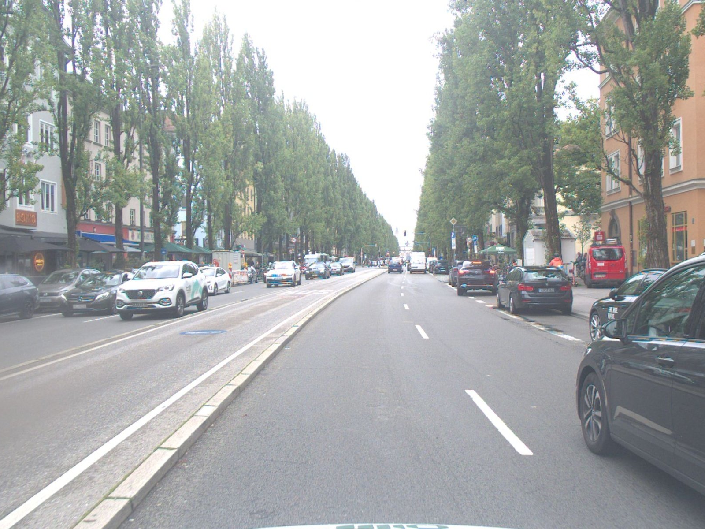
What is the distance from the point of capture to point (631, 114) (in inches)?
921

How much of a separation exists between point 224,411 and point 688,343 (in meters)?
4.43

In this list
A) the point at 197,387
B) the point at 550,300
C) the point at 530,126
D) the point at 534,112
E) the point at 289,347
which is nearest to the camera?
the point at 197,387

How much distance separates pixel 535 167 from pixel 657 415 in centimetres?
3580

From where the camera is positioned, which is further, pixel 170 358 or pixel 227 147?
pixel 227 147

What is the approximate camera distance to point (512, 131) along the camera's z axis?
123 ft

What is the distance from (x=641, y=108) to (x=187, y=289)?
16065mm

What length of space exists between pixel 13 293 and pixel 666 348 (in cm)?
2202

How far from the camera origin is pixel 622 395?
536 centimetres

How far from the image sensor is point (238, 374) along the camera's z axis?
9.14m

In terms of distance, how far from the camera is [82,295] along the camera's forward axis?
2391 cm

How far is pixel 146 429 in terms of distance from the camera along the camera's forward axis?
20.3 feet

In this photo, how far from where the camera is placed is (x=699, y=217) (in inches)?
1362

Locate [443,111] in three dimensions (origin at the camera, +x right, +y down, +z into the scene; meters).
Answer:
(10.08, -16.08, 78.53)

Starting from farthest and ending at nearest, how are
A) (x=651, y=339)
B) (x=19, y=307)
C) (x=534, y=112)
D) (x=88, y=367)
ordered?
(x=534, y=112) > (x=19, y=307) > (x=88, y=367) > (x=651, y=339)

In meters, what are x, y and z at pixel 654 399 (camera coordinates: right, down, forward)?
(2.03, 0.87, 4.78)

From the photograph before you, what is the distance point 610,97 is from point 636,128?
138 cm

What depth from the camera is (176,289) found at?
2151 cm

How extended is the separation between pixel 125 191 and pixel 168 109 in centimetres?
1479

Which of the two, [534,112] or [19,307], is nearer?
[19,307]

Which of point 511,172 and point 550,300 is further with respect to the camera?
point 511,172

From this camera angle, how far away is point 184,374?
367 inches

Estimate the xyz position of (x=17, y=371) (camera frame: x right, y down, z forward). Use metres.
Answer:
(-4.85, 1.48, 10.33)
